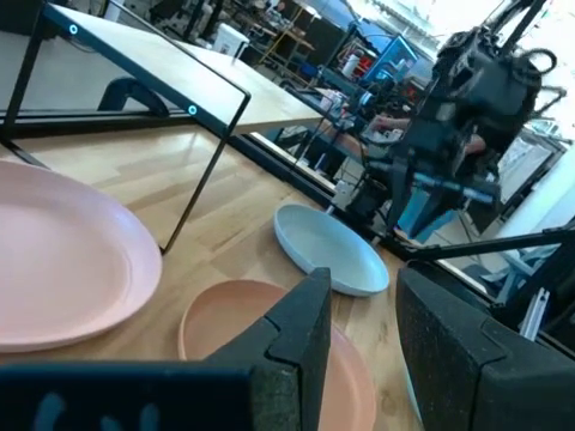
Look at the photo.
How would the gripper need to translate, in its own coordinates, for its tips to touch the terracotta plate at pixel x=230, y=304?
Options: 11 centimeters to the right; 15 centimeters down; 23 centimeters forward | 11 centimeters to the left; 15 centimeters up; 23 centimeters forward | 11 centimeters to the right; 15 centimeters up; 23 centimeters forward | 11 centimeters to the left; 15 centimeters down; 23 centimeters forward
11 centimeters to the left; 15 centimeters down; 23 centimeters forward
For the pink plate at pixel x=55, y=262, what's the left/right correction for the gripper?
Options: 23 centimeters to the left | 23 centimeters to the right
23 centimeters to the left
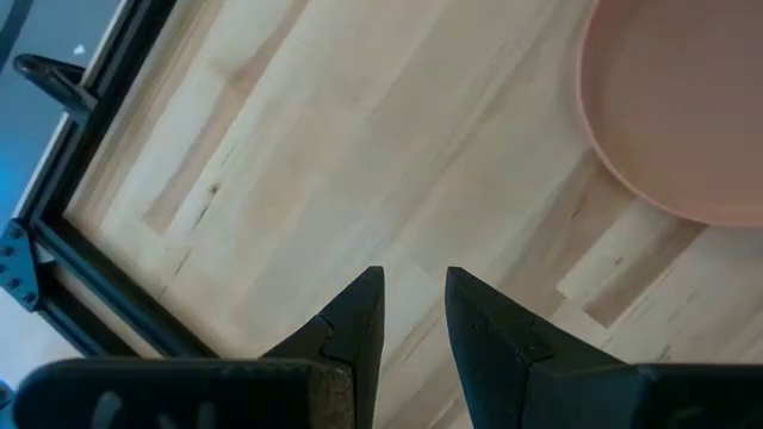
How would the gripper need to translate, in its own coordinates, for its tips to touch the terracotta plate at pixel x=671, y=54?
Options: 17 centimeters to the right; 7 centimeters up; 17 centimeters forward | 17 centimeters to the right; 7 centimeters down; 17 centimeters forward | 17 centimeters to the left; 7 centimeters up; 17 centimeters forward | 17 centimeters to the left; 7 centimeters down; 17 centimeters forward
17 centimeters to the right; 7 centimeters up; 17 centimeters forward
